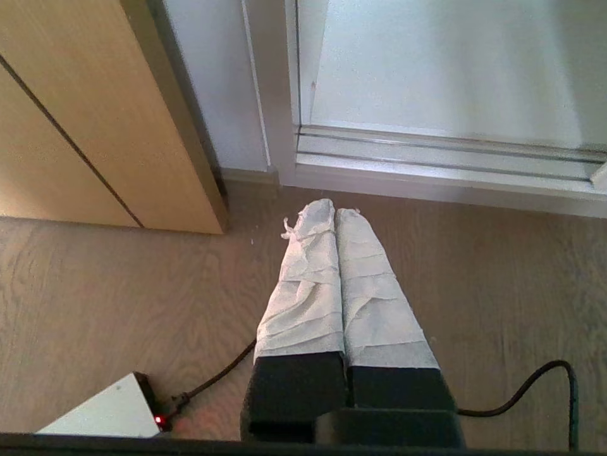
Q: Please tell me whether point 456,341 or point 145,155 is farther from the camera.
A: point 456,341
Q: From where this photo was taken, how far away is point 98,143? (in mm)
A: 530 mm
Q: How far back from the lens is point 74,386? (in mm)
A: 636 mm
